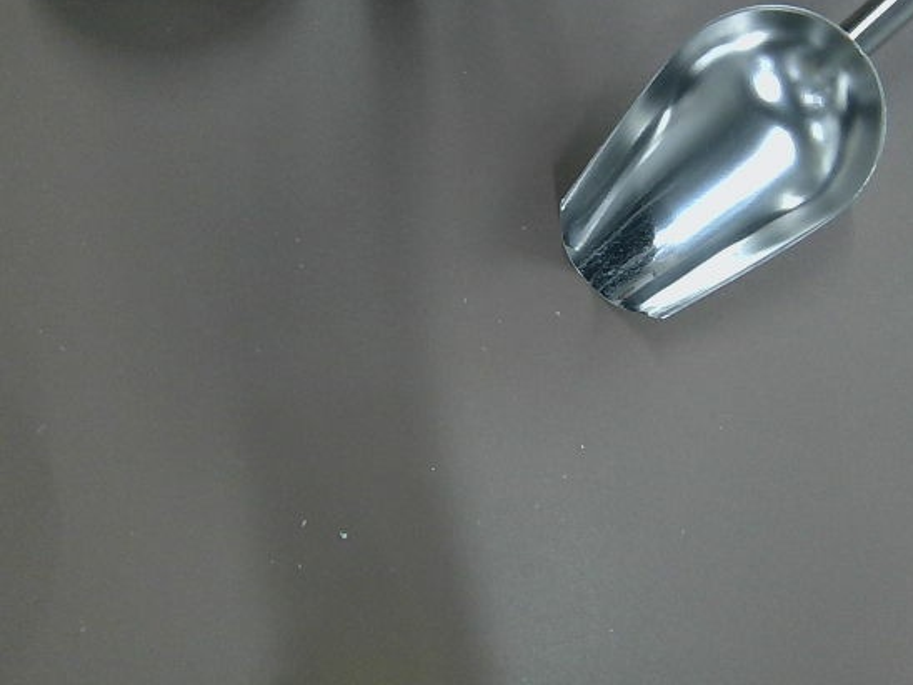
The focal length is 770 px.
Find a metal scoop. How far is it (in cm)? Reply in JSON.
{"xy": [733, 160], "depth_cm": 33.3}
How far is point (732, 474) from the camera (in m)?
0.357
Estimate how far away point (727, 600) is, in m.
0.356
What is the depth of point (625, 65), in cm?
35.9
